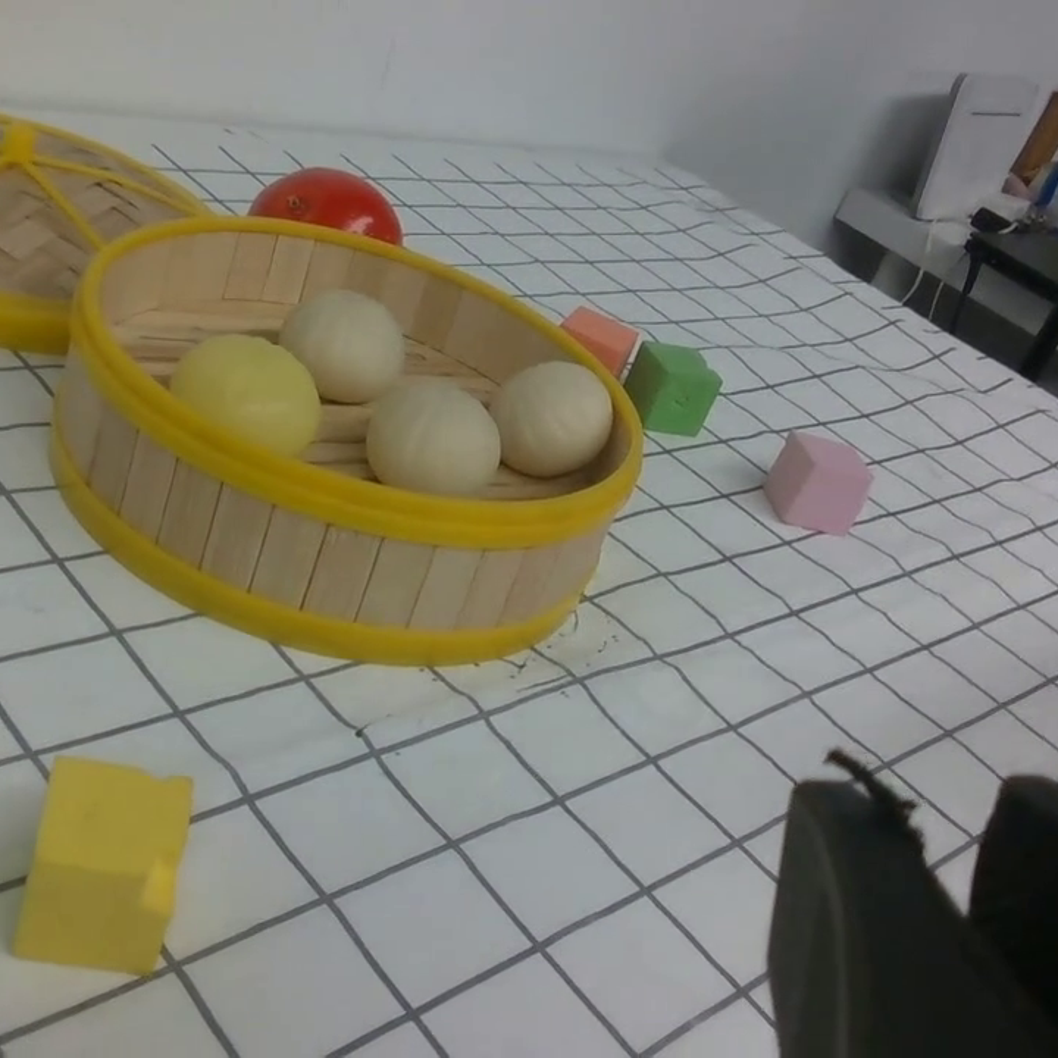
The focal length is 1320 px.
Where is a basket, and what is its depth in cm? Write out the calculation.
Location: (366, 570)
Endpoints: (69, 355), (604, 534)
Span in pixels = sqrt((604 - 69)^2 + (534 - 355)^2) = 564 px
Real span ≈ 19.5 cm
Depth = focal length * real span / span in pixels = 1320 * 19.5 / 564 = 45.6 cm
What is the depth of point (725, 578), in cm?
57.2
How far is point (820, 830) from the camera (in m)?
0.105
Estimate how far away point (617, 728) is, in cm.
45.6
